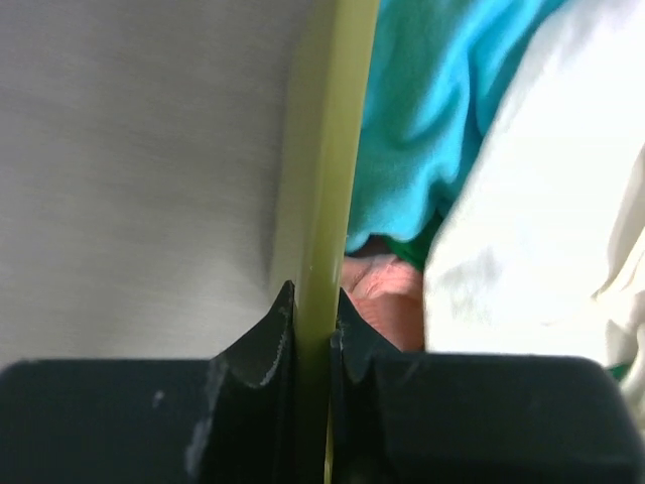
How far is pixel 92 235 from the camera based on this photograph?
0.738 feet

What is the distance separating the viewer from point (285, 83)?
240mm

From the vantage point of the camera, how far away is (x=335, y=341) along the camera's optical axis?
0.09m

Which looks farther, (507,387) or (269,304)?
(269,304)

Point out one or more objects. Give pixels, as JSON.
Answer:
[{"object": "cream-white shirt", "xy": [544, 202]}, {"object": "teal shirt", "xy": [433, 112]}]

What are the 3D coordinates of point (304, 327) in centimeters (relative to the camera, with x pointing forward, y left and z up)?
(9.4, 0.4, -2.0)

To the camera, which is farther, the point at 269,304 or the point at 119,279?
the point at 269,304

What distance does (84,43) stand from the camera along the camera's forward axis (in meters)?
0.21

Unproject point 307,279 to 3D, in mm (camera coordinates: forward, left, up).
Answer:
(93, 4, -8)

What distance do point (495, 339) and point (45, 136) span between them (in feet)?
0.94

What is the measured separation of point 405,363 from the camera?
34 mm

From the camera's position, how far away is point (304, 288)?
0.09 meters

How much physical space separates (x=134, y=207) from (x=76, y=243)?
0.04m

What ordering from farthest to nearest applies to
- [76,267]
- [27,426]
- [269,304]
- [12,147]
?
[269,304] → [76,267] → [12,147] → [27,426]

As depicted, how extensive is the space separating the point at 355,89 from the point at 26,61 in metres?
0.20

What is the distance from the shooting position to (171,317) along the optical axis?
0.25 meters

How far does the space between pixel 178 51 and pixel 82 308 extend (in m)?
0.16

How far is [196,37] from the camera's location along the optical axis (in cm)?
22.1
